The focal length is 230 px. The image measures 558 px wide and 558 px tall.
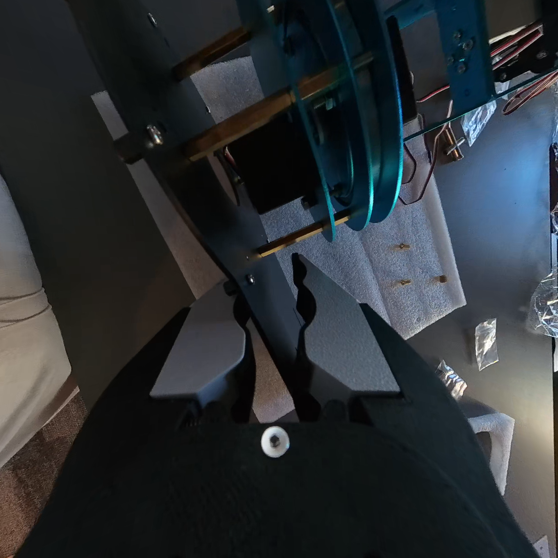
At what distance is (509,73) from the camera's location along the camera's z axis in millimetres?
142

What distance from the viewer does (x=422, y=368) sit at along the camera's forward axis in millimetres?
70

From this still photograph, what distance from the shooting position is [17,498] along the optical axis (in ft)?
3.56

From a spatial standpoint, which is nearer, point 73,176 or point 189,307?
point 189,307

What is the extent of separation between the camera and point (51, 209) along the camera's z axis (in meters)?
0.17

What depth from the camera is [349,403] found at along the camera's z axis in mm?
64

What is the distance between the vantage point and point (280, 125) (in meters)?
0.10

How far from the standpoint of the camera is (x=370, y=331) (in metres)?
0.08

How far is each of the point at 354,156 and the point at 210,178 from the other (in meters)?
0.06

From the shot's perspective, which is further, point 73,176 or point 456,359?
point 456,359

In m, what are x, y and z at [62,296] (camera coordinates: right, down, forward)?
(-0.167, 0.013, 0.181)

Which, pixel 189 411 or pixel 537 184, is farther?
pixel 537 184

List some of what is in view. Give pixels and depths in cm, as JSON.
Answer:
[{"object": "black servo", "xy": [271, 169], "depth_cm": 11.2}, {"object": "foam sheet", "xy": [407, 271], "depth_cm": 26.4}]

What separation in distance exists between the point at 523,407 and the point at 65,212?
0.60 m

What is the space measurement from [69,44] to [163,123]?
0.603 feet

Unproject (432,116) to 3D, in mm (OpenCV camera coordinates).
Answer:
(167, -178, 255)

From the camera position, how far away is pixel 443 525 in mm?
40

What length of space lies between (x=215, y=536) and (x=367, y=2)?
0.465ft
